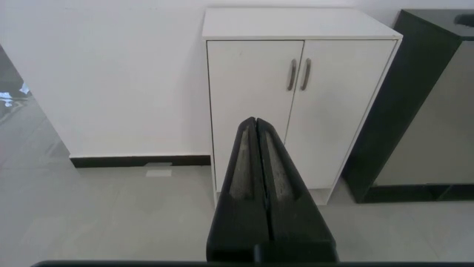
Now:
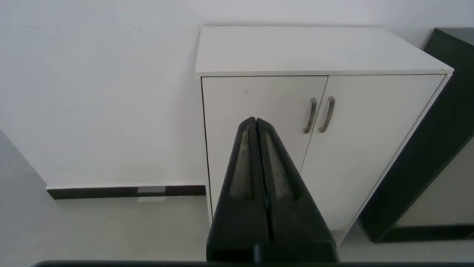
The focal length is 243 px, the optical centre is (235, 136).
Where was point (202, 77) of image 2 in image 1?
[207, 41]
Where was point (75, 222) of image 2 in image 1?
[95, 186]
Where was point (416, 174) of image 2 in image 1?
[388, 135]
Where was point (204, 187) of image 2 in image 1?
[209, 157]
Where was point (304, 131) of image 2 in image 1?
[288, 89]
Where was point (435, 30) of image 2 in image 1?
[402, 11]
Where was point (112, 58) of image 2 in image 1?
[132, 36]
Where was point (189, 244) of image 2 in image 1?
[195, 203]
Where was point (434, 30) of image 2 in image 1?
[401, 11]
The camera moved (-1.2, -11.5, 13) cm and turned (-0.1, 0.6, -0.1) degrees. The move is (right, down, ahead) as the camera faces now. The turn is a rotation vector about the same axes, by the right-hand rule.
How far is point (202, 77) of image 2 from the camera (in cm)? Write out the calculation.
Same point in image 1: (207, 41)
Lens distortion: small
Corrected for the turn = (207, 41) rotated by (0.1, -0.6, 0.1) degrees = (205, 40)
Disparity in y = 40 − 77 = -37 px
Pixels from centre = 40 − 136 = -96 px
Depth = (focal length × move down − pixels from centre × move ahead) ÷ disparity = (243 × (-11.5) − (-96) × 13) ÷ (-37) = (-2794.5 − (-1248)) ÷ (-37) = -1546.5 ÷ (-37) = 41.8 cm
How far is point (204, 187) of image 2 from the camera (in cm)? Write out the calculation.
Same point in image 1: (209, 157)
Lens distortion: small
Corrected for the turn = (209, 157) rotated by (0.1, -0.6, 0.1) degrees = (206, 157)
Disparity in y = 157 − 187 = -30 px
Pixels from centre = 157 − 136 = 21 px
Depth = (focal length × move down − pixels from centre × move ahead) ÷ disparity = (243 × (-11.5) − 21 × 13) ÷ (-30) = (-2794.5 − 273) ÷ (-30) = -3067.5 ÷ (-30) = 102.2 cm
